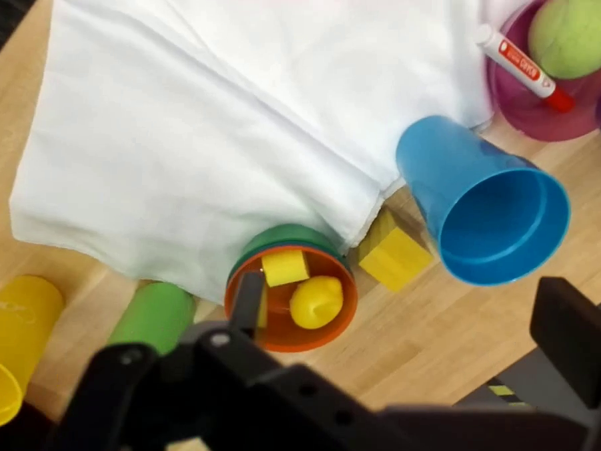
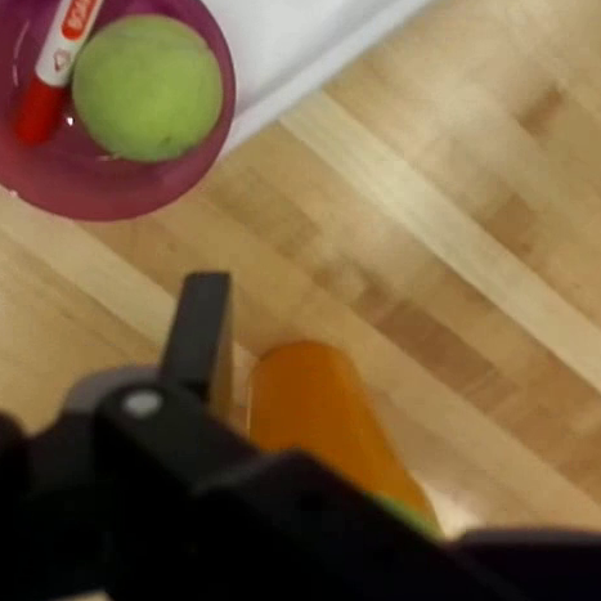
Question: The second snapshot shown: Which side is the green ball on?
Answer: left

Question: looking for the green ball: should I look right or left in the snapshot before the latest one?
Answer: right

